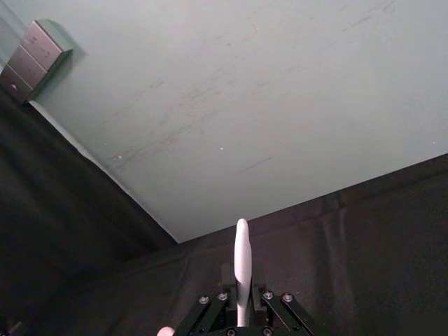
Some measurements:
The estimated depth of the handle at (243, 268) from the camera is 147 mm.
The handle at (243, 268) and the point at (285, 228) are 287 mm apart.
The depth of the point at (51, 258) is 856 mm.
Seen from the camera, the point at (178, 25) lies at a depth of 631 mm.
Between the point at (335, 82) and the point at (207, 125), the one more in the foreground is the point at (335, 82).
From where the picture was taken, the point at (292, 27) is about 579 mm away.
